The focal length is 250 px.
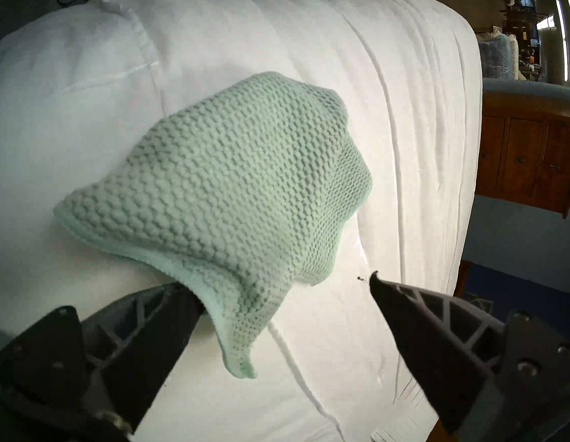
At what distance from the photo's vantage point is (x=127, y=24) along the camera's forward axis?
0.127m

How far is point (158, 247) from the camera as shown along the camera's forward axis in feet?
0.347

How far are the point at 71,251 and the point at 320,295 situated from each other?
0.207m

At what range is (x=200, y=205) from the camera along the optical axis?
0.374 feet

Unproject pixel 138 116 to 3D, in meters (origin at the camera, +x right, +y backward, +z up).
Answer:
(-0.075, -0.117, 0.053)

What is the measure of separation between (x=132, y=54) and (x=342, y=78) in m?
0.173

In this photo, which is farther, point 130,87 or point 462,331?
point 130,87

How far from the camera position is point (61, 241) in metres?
0.101

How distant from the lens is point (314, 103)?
16.0 centimetres

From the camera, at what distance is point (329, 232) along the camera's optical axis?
20.8cm

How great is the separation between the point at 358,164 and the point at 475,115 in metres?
0.595

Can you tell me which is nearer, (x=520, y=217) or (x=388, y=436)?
(x=388, y=436)

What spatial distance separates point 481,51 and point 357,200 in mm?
3546

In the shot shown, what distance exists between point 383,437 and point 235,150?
3.678ft

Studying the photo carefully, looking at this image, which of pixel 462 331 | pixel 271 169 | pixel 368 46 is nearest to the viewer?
pixel 462 331

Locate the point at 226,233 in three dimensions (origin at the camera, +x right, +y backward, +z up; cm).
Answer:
(-2.9, -12.1, -0.6)

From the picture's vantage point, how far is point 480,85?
56.0cm

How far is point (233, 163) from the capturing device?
129 mm

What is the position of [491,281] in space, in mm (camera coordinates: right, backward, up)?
(1918, -1997, -572)

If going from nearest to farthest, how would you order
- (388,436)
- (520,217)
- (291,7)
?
(291,7)
(388,436)
(520,217)

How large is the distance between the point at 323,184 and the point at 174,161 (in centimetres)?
9.5

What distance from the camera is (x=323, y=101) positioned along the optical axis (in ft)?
0.545

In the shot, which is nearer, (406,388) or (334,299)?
(334,299)
